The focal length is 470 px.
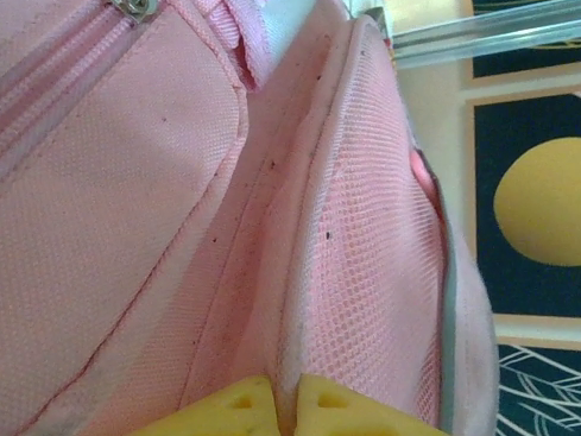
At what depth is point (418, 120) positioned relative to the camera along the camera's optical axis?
0.751m

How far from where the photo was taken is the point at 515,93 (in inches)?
27.64

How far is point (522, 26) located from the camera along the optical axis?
688 millimetres

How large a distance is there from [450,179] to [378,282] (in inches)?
24.91

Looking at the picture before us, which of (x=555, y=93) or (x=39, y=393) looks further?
(x=555, y=93)

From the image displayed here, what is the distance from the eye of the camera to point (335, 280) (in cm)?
11.3

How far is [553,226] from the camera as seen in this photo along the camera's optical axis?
659mm

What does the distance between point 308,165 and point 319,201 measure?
0.038ft

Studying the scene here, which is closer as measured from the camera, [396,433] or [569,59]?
[396,433]

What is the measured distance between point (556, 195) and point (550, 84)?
0.159 m

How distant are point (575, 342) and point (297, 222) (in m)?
0.659

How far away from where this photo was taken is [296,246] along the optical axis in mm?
107

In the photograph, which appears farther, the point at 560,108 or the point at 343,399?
the point at 560,108

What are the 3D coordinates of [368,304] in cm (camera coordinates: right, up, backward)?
(2.0, -2.3, -12.3)

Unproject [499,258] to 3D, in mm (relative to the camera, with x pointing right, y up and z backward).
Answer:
(297, -58, -678)

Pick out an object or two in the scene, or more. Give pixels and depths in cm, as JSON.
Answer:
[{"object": "backpack", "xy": [366, 218], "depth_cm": 13.1}]

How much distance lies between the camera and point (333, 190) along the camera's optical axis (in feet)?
0.394

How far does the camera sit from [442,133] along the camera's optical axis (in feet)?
2.410
